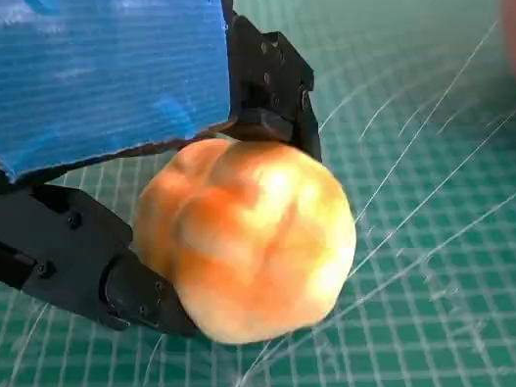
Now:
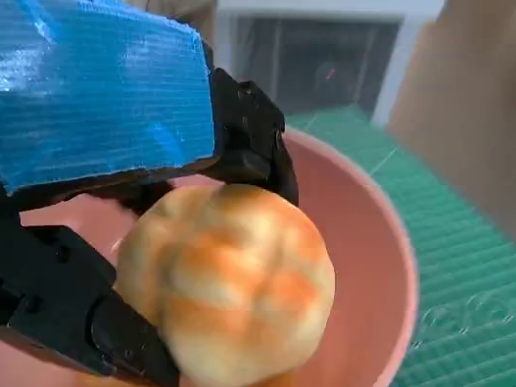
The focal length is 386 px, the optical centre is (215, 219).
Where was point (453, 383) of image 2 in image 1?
out of view
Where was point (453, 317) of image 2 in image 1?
out of view
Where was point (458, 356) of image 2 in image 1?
out of view
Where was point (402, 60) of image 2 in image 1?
out of view
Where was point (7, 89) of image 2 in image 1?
moved
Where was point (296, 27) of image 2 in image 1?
out of view
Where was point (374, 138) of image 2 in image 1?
out of view
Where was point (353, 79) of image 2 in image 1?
out of view
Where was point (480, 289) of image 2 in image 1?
out of view
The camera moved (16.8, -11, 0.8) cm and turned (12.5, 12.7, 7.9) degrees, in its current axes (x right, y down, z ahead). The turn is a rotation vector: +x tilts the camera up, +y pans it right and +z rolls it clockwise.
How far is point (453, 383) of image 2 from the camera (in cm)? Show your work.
Same point in image 1: out of view, so can't triangulate
Depth ≈ 21.2 cm
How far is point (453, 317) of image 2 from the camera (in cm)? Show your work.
Same point in image 1: out of view, so can't triangulate
Depth ≈ 24.1 cm
